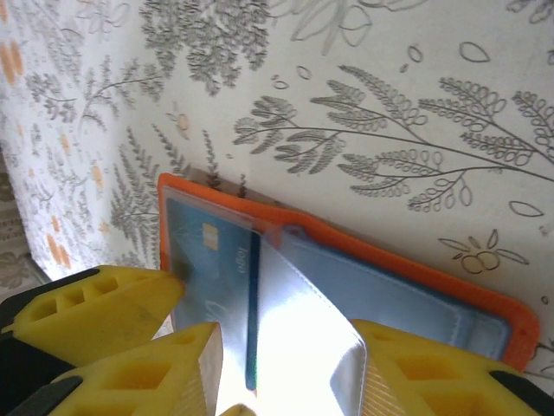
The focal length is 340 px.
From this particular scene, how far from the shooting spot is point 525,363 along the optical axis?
0.272 feet

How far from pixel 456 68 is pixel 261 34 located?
6.4 cm

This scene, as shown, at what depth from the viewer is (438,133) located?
0.084 metres

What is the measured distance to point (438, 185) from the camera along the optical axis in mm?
87

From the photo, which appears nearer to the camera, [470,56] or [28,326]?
[470,56]

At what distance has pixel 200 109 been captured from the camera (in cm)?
14.4

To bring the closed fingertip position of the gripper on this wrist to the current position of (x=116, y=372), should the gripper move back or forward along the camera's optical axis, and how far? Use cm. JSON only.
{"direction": "back", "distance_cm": 2.7}

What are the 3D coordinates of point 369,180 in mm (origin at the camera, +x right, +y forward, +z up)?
(27, 100, 8)

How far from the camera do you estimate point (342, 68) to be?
9.6 centimetres

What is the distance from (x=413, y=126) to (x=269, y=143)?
5.2 centimetres

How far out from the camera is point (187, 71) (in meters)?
0.143

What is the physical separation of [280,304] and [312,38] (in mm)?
88

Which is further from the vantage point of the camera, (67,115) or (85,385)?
(67,115)

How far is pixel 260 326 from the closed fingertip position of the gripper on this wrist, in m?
0.045

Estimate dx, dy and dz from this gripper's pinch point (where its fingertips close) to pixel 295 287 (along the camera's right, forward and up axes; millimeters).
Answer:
(4, 20, 9)

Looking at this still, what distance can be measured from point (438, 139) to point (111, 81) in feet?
0.599

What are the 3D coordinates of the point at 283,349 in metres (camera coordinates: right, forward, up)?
(0.001, 0.126, -0.053)

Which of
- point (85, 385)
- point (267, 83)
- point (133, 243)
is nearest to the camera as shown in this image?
point (85, 385)

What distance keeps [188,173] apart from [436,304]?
0.122 meters

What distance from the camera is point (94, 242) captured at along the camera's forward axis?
0.290 metres

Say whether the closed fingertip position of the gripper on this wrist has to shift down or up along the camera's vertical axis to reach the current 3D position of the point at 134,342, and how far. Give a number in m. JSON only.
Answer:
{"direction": "down", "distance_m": 0.027}

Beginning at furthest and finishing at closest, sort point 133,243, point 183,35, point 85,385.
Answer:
point 133,243, point 183,35, point 85,385

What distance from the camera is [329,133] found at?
0.105 m

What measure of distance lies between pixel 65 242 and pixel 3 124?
0.599ft

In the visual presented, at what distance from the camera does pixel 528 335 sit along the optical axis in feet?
0.264

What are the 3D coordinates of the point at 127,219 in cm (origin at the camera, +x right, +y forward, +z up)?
(-10.3, 22.9, -0.8)

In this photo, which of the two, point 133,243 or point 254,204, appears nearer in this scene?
point 254,204
